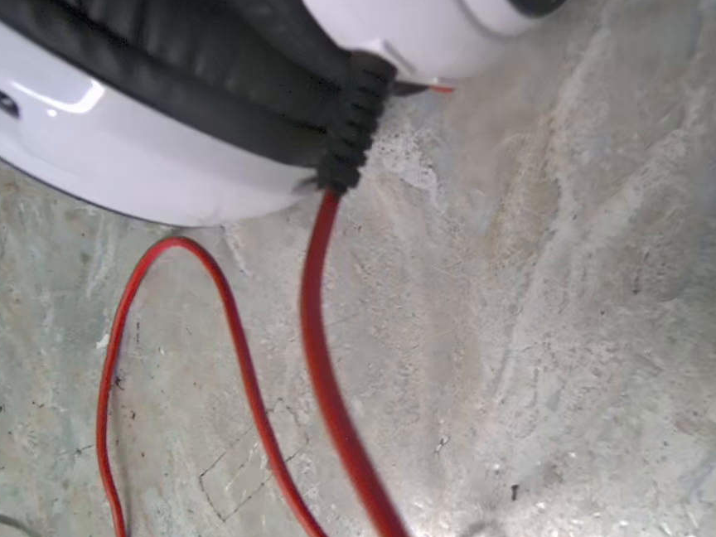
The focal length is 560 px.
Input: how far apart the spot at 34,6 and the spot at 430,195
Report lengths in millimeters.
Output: about 97 millimeters
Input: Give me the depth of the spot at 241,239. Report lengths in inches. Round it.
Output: about 9 inches
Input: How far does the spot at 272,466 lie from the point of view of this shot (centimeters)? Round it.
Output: about 22 centimeters
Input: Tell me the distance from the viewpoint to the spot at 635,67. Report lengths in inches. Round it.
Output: about 5 inches
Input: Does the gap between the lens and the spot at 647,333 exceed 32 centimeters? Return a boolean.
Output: false
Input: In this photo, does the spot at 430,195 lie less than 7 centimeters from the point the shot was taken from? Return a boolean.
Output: false
